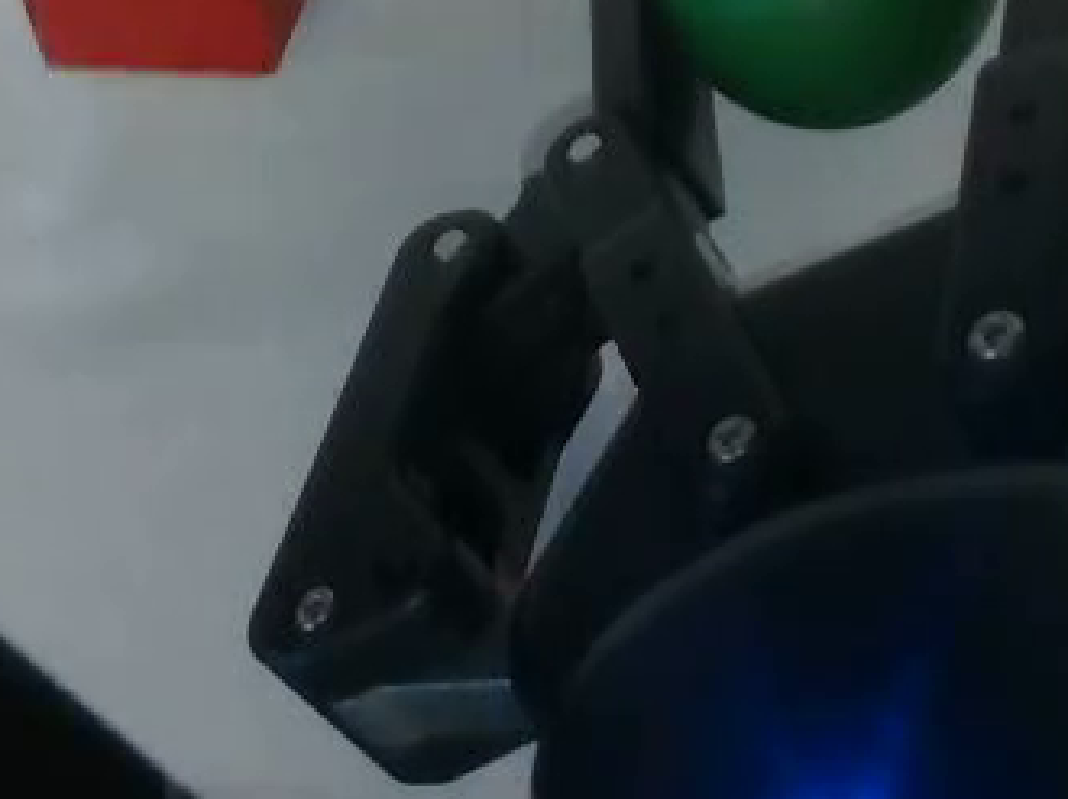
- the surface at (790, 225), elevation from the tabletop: 0.00 metres
